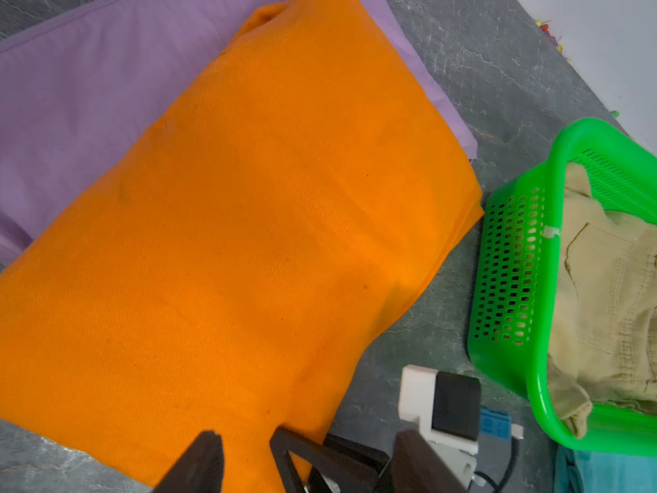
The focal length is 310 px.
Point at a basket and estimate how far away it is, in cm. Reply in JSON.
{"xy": [637, 186], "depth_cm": 32.0}
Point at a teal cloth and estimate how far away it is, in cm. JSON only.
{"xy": [613, 492], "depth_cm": 36.7}
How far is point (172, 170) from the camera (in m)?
0.194
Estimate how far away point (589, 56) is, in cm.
43.3
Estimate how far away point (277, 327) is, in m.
0.211
